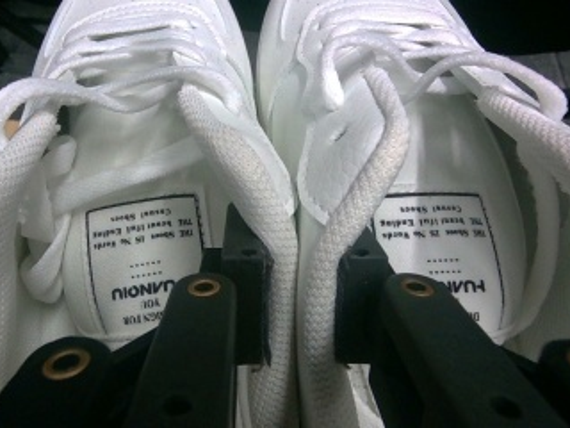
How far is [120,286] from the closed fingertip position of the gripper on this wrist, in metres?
0.058

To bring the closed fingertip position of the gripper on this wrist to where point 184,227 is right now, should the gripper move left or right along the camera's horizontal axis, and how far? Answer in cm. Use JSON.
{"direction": "left", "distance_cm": 3.5}

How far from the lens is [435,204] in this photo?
0.140m

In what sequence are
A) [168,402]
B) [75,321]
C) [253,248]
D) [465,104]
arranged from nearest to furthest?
[168,402] → [253,248] → [75,321] → [465,104]

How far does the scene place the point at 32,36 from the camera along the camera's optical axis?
44.39 inches

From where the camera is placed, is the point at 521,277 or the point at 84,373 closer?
the point at 84,373

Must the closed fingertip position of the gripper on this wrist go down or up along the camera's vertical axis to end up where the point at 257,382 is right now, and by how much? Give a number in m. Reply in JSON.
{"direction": "down", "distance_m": 0.030}

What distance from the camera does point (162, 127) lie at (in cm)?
14.5

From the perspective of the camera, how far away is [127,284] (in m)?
0.124

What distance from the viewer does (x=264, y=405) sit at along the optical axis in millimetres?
86

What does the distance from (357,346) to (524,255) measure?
8.3 centimetres

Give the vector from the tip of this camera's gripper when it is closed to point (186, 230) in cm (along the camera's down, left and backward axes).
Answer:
(-0.2, 3.5, -2.1)

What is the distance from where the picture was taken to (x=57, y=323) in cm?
12.3

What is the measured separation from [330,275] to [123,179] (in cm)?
8.6

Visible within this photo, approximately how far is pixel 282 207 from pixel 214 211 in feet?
0.177

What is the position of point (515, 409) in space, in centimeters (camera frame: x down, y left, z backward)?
(2.4, -2.9, -5.1)

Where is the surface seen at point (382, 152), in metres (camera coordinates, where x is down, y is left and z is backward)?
(-0.014, -0.022, -0.093)

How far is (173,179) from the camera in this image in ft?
0.456

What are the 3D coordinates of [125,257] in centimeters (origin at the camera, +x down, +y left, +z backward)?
(1.5, 5.4, -12.7)

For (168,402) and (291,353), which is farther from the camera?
(291,353)

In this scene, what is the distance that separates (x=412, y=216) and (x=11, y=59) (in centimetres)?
156.9

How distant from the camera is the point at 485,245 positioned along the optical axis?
0.135m

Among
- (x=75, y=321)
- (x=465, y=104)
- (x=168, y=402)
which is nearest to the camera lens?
(x=168, y=402)

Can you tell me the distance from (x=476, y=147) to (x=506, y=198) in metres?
0.021

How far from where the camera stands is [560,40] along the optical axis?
1.089 meters

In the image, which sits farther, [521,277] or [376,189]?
[521,277]

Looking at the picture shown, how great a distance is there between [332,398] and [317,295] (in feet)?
0.074
